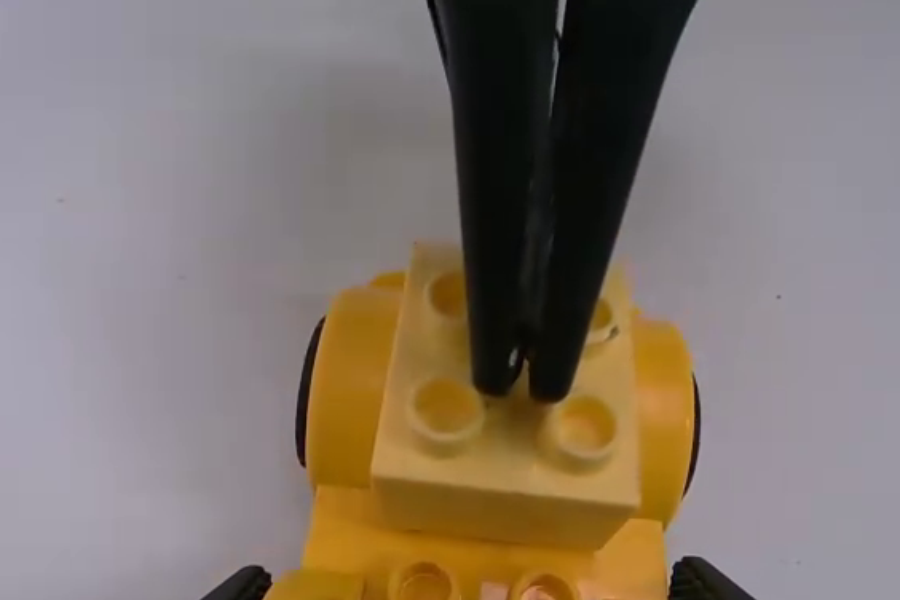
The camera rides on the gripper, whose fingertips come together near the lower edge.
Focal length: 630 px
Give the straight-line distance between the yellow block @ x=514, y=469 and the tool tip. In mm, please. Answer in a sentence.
The separation between the fingertips and the yellow block @ x=514, y=469 measures 30 mm.
